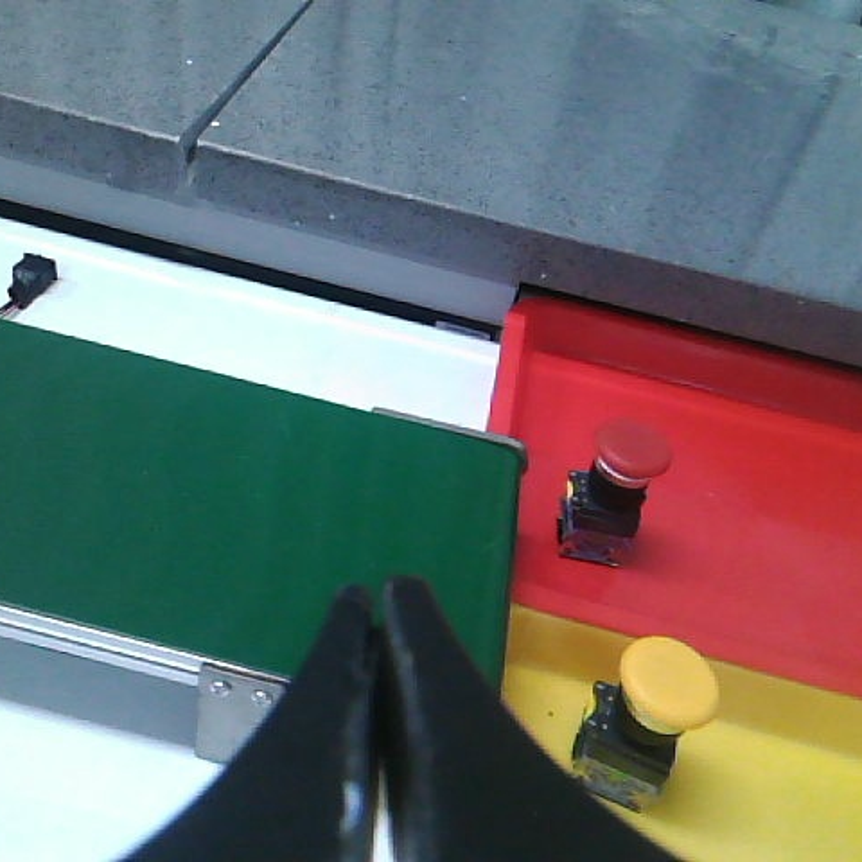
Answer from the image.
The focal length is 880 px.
Could the gripper sweep through the whole right half of the photo and hit the yellow button at pixel (668, 681)?
=> Yes
Which thirds line could the red tray at pixel (796, 548) reach without crossing the centre of the frame: right or left?
=> Right
